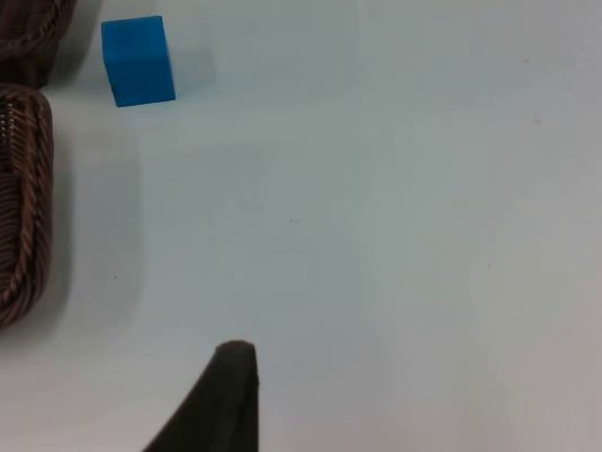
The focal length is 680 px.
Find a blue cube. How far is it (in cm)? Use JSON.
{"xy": [137, 61], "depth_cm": 53.0}
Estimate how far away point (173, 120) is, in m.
0.55
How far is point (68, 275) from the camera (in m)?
0.46
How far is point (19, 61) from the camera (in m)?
0.52
